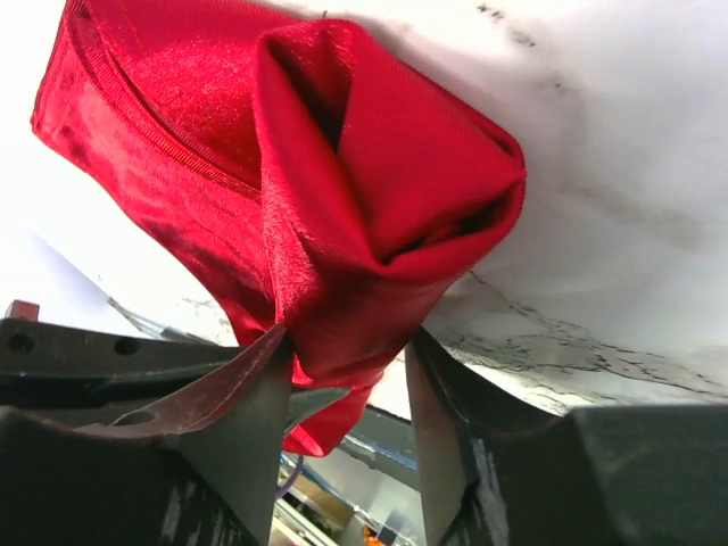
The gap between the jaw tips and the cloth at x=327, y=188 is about seventy-eight millimetres.
